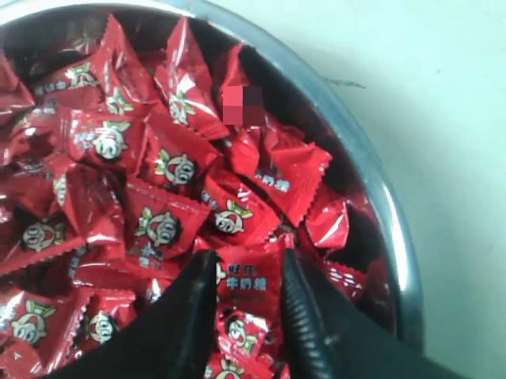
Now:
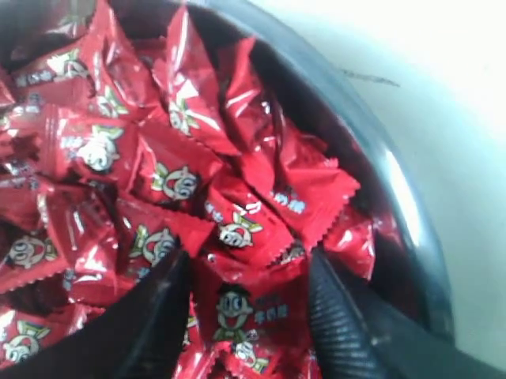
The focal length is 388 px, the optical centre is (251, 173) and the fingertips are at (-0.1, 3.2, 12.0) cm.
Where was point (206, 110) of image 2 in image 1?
[201, 98]
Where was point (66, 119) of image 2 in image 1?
[78, 120]
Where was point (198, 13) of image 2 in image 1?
[195, 23]
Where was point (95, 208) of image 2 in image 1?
[106, 188]
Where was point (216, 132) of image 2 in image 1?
[209, 116]
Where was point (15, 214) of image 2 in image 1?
[30, 199]
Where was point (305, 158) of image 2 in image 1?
[286, 142]
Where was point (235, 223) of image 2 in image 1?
[228, 209]
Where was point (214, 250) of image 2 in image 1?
[210, 235]
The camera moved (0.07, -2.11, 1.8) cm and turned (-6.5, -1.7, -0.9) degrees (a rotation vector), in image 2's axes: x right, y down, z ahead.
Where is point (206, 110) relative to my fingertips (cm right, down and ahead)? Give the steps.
In image 1: (201, 98)
Lens distortion: small
Without the rotation = (201, 98) rotated by (6.5, 1.7, 0.9) degrees = (213, 51)
Disparity in y = 51 - 110 = -59 px
Pixels from centre = 51 - 173 = -122 px
Depth = (focal length * move down - pixels from centre * move ahead) / disparity = (388 * (-2.11) - (-122) * 1.8) / (-59) = (-818.68 - (-219.6)) / (-59) = -599.08 / (-59) = 10.2 cm
Right of the camera = (x - centre x) * depth / focal length = (206 - 251) * 10.2 / 388 = -1.2 cm
Down from the camera = (y - centre y) * depth / focal length = (110 - 173) * 10.2 / 388 = -1.7 cm
From the fingertips = (right, down, depth) - fingertips = (-1.2, -1.7, 10.2) - (-0.1, 3.2, 12.0) = (-1.1, -4.9, -1.8) cm
Is that point where the fingertips would close? no
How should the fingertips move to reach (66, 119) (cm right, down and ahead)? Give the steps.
In image 1: (78, 120)
Lens distortion: small
Without the rotation = (78, 120) rotated by (6.5, 1.7, 0.9) degrees = (89, 73)
Disparity in y = 73 - 119 = -46 px
Pixels from centre = 73 - 173 = -100 px
Depth = (focal length * move down - pixels from centre * move ahead) / disparity = (388 * (-2.11) - (-100) * 1.8) / (-46) = (-818.68 - (-180)) / (-46) = -638.68 / (-46) = 13.9 cm
Right of the camera = (x - centre x) * depth / focal length = (66 - 251) * 13.9 / 388 = -6.6 cm
Down from the camera = (y - centre y) * depth / focal length = (119 - 173) * 13.9 / 388 = -1.9 cm
From the fingertips = (right, down, depth) - fingertips = (-6.6, -1.9, 13.9) - (-0.1, 3.2, 12.0) = (-6.5, -5.1, 1.9) cm
Is that point where the fingertips would close? no
